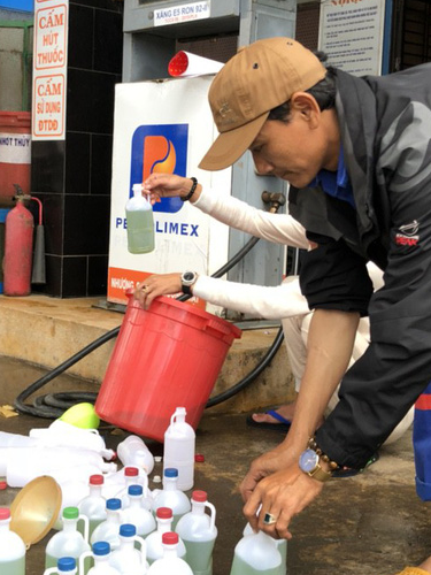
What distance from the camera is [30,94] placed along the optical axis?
6572 millimetres

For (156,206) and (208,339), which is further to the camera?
(156,206)

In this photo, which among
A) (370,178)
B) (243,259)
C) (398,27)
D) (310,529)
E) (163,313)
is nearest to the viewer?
(370,178)

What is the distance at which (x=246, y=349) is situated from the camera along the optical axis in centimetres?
464

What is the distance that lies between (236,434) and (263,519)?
2135 mm

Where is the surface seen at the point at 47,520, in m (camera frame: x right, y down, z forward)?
(-0.53, 0.73, 2.79)

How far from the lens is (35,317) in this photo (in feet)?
17.9

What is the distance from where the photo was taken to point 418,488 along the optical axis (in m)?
2.63

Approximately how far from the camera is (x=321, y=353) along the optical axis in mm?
2454

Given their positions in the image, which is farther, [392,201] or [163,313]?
[163,313]

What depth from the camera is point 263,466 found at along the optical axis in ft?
7.63

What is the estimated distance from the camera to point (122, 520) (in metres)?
2.46

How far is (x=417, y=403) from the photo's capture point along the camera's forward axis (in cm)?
262

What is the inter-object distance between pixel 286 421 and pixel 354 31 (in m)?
5.40

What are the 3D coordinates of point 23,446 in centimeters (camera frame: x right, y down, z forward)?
(-79, 65, 363)

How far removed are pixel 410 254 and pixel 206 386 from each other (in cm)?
192

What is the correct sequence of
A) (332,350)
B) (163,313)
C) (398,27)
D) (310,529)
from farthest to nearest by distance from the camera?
(398,27) → (163,313) → (310,529) → (332,350)

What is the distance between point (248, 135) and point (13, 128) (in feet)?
15.4

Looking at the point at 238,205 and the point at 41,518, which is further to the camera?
the point at 238,205

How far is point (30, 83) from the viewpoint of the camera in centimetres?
657

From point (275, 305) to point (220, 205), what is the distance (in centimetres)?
47

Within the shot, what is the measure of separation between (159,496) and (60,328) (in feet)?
8.93

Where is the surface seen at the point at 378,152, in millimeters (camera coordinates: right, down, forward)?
(369, -306, 2006)
